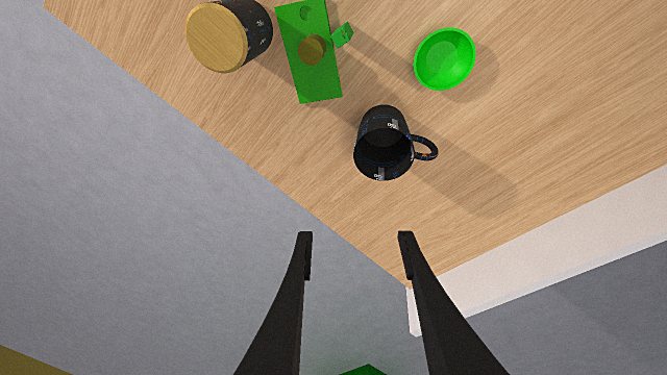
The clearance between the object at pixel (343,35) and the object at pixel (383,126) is 0.103 metres.
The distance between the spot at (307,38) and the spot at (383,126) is 0.152 metres.
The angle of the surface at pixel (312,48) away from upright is 90°.
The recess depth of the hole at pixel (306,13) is 0.005 metres.
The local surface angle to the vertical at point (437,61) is 90°.
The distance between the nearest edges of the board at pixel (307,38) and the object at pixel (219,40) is 0.010 metres.
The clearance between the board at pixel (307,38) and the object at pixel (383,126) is 0.045 metres.
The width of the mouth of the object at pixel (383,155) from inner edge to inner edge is 0.081 metres.
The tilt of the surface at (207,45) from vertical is 90°.
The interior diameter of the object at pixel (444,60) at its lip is 0.073 metres.
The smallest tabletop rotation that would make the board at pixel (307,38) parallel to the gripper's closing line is 79°.
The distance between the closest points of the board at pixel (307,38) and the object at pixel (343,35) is 0.008 metres.
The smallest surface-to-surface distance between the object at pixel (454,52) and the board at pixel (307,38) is 0.108 metres.
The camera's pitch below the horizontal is 54°.
